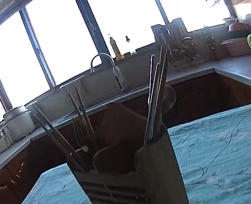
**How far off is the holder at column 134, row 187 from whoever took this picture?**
0.23m

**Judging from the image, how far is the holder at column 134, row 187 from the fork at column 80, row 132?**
0.15m

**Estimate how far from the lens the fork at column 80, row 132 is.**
0.33m

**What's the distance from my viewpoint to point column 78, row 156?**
0.31m

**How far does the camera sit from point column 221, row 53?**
1.54m

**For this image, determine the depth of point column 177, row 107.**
1.31m

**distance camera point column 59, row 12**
2.05m

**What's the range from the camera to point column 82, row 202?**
0.42m

